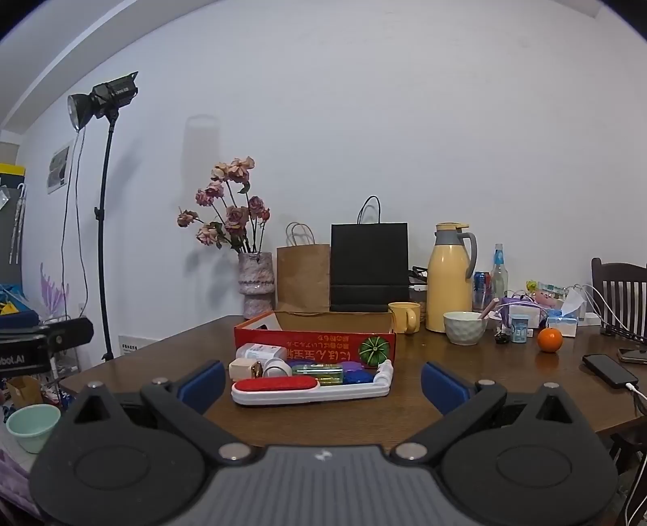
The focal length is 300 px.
Q1. Need depth of point <542, 214> from the camera.
A1. roughly 0.898 m

Q2. What distance separates point <562, 189> from the camera?
A2. roughly 0.864 m

Q3. When you look at this picture and think about how far things are from the camera, which would you say is nearer, point <215, 217> or point <206, 355>?
A3. point <206, 355>

Q4. depth of point <124, 338>
A4. roughly 1.347 m

Q5. Where along the depth axis is point <321, 188>, counting from the camera?
A5. roughly 1.067 m

Q6. Find the depth of point <561, 196>.
A6. roughly 0.868 m

